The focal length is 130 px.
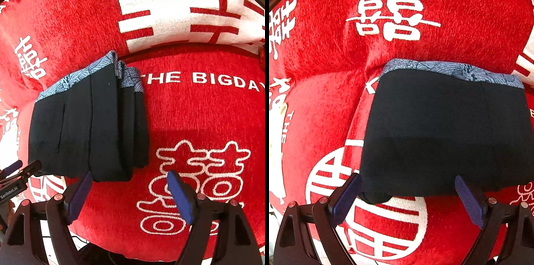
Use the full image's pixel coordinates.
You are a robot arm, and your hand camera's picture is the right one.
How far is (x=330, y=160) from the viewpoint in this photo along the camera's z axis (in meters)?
0.237

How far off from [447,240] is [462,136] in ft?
0.625

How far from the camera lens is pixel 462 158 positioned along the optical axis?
12.7 centimetres

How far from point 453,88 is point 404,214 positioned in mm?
209

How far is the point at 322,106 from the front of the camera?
270 millimetres

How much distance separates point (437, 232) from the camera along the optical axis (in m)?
0.162

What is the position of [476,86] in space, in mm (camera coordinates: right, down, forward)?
(109, -71, 155)

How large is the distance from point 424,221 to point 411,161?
126 mm

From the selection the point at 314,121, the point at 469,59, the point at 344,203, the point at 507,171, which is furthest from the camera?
the point at 314,121

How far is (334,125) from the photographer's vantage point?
10.23 inches

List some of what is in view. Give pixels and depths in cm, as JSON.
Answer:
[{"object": "red cushion", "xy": [447, 234], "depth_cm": 15.8}]

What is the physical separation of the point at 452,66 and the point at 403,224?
10.58 inches

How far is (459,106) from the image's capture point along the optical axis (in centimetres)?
14.6

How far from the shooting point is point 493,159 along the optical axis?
4.80 inches

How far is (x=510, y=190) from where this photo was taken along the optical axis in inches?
6.35

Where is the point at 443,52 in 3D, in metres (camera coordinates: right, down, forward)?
(0.075, -0.149, 0.191)

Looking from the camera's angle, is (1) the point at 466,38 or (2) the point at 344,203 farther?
(1) the point at 466,38

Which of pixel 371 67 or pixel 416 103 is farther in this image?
pixel 371 67
